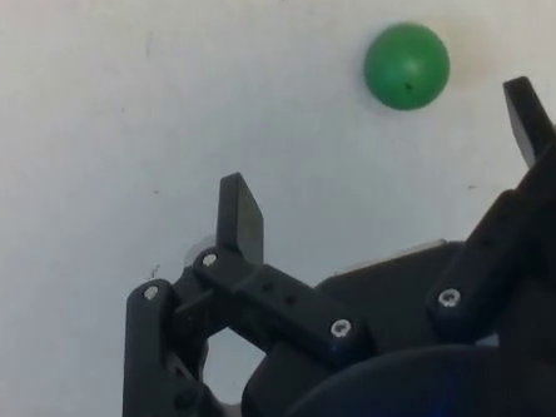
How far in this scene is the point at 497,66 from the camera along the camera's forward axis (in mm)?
423

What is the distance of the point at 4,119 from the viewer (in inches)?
18.72

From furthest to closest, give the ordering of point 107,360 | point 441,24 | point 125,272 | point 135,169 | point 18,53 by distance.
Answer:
point 107,360 → point 125,272 → point 135,169 → point 18,53 → point 441,24

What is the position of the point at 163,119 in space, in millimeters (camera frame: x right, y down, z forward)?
(-69, -53, 464)

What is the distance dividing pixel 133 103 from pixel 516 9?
8.69 inches

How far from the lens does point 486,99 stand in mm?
435

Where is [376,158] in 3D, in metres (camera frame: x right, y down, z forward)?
(0.060, -0.030, 0.465)

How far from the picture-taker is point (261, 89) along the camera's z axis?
0.445 m

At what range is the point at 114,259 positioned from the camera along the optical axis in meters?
0.537

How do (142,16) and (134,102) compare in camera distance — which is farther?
(134,102)

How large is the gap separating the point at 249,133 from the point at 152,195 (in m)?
0.083

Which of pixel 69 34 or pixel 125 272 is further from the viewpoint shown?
pixel 125 272

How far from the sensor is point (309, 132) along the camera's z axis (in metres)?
0.458

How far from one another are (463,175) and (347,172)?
0.232 feet

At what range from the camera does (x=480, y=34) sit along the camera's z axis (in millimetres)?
413

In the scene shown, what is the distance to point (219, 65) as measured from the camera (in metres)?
0.439

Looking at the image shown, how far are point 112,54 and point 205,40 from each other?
0.056 m

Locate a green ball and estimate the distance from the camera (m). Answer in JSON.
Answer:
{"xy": [406, 64], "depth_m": 0.387}
